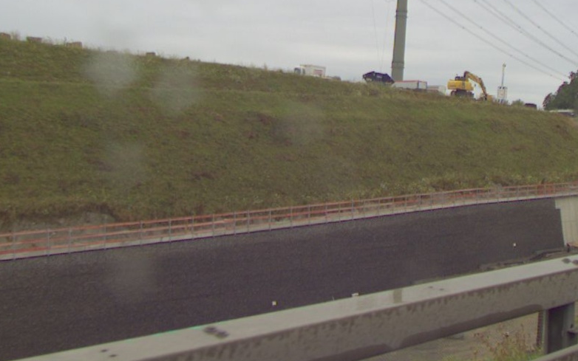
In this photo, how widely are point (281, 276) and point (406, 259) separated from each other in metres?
13.4

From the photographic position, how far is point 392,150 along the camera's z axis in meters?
72.4

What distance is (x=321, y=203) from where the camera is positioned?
180ft

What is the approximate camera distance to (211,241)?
48.6 meters

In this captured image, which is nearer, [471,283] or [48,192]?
[48,192]

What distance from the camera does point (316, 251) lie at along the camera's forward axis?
5459cm

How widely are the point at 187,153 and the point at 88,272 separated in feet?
53.4

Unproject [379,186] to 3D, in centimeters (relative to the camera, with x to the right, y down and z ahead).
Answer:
(796, 48, 6477)

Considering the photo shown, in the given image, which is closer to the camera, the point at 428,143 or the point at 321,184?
the point at 321,184

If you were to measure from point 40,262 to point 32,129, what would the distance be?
13618 millimetres

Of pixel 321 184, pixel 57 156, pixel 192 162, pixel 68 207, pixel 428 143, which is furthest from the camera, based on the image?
pixel 428 143

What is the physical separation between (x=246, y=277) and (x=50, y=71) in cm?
2601

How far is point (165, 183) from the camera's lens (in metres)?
52.9

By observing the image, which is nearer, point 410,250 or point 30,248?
point 30,248

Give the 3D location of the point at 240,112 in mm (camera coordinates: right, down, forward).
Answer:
(-4339, -5886, 65657)

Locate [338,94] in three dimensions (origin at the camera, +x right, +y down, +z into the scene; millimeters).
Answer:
(5280, -8973, 78346)

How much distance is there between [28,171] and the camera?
4797cm

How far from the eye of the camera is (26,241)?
40.5 metres

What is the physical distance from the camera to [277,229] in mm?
52304

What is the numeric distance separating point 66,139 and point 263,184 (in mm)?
15323

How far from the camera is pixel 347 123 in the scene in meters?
72.8

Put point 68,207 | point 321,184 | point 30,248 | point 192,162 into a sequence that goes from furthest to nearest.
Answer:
point 321,184 > point 192,162 > point 68,207 > point 30,248

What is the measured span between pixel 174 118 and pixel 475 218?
1144 inches
